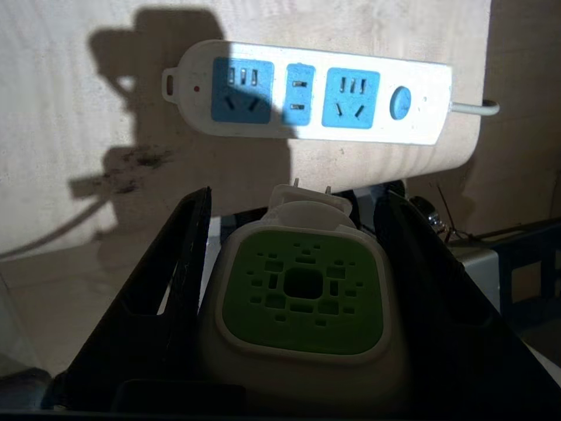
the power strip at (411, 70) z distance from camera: 244 mm
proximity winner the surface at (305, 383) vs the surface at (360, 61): the surface at (305, 383)
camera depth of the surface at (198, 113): 215 mm
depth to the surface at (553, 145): 1216 mm
